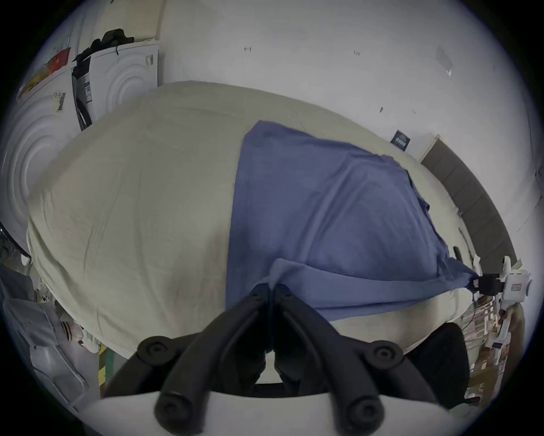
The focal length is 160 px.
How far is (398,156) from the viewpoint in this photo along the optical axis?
70.0cm

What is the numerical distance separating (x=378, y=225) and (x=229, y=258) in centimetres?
26.0

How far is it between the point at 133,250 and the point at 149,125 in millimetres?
357

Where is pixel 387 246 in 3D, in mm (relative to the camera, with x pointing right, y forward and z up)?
(204, 235, -49)

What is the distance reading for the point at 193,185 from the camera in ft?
0.73

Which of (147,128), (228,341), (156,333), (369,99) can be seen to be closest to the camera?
(228,341)

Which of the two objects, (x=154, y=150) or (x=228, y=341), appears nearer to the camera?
(x=228, y=341)

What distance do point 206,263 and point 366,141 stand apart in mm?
782

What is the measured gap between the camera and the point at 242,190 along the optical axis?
23.6 cm

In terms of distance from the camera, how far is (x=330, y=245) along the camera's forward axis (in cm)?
21.2

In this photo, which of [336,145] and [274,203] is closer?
[274,203]

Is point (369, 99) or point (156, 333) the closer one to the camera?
point (156, 333)

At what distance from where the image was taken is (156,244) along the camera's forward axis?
0.526ft

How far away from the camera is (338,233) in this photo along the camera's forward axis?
22.6 centimetres

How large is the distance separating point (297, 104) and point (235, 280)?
2.788 feet

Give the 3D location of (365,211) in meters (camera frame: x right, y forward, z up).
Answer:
(0.175, 0.268, 0.014)

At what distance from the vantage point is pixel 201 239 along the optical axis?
0.18 meters

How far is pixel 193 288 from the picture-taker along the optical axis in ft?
0.49

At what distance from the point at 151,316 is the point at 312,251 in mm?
208

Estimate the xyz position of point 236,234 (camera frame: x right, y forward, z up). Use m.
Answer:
(-0.044, 0.196, -0.019)

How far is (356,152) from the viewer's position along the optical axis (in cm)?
38.0

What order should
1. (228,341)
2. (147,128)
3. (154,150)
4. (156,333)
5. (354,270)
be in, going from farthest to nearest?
(147,128) > (154,150) > (354,270) > (156,333) > (228,341)

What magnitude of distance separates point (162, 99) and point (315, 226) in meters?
0.73
